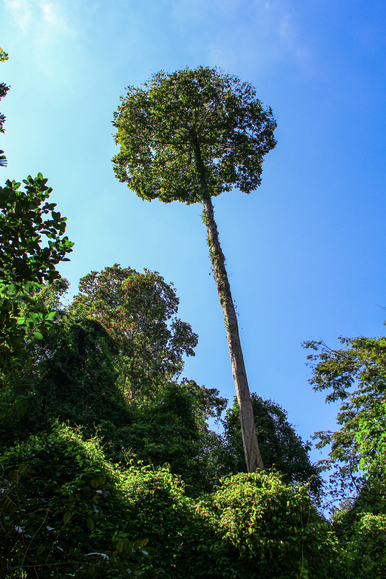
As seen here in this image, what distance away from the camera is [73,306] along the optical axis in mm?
15976

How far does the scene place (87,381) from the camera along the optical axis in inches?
445

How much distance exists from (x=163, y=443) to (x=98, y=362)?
11.8ft

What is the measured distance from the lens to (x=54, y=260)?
8.67 feet

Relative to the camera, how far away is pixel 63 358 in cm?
1137

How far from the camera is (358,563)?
218 inches

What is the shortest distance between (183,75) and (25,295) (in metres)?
9.69

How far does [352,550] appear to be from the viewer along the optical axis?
5.85 metres

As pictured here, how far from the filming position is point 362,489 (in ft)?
19.4

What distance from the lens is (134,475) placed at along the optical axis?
5969 millimetres

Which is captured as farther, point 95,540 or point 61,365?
point 61,365

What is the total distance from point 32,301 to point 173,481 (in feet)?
28.1

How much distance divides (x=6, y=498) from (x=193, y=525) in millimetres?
4356

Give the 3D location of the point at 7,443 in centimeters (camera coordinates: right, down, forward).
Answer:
(-484, 402, 898)

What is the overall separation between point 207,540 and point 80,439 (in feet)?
9.72

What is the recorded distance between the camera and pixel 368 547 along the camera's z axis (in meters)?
5.15

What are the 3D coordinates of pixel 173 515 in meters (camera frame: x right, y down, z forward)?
(-0.30, 3.49, 5.34)

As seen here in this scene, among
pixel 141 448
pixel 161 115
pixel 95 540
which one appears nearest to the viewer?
pixel 95 540

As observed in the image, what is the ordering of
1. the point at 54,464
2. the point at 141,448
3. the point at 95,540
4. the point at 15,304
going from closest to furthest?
the point at 15,304
the point at 95,540
the point at 54,464
the point at 141,448

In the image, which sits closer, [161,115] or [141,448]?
[141,448]

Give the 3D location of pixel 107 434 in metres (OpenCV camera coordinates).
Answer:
(-2.54, 4.32, 10.28)

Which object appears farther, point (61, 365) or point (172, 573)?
point (61, 365)

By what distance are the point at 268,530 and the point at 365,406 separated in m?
6.97
